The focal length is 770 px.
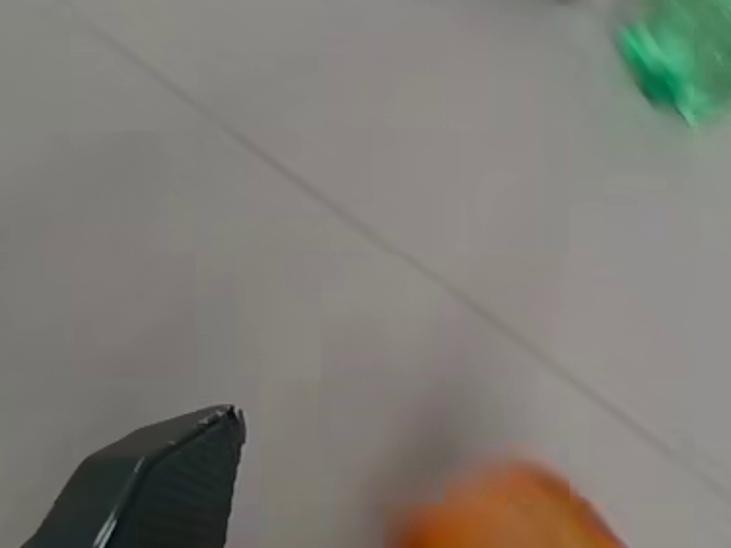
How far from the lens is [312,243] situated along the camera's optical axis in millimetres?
196

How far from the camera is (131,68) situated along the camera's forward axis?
0.199 metres

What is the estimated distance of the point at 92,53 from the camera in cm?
19.6

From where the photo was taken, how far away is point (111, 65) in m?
0.197

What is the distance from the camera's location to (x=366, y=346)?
18.6cm

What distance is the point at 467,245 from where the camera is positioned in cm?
22.6

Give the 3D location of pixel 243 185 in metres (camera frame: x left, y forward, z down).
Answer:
(0.030, 0.196, -0.021)

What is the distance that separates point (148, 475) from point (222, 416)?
2.2 centimetres

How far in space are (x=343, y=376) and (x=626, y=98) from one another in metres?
0.222

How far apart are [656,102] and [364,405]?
0.230 m

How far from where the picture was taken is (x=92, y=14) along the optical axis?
203 mm

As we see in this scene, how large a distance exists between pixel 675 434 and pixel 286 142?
143 mm

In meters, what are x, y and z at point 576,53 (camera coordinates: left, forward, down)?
(-0.091, 0.331, -0.095)

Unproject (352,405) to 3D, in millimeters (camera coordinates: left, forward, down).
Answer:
(3, 172, 30)

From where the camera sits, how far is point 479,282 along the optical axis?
8.65 inches

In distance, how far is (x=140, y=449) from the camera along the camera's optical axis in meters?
0.077
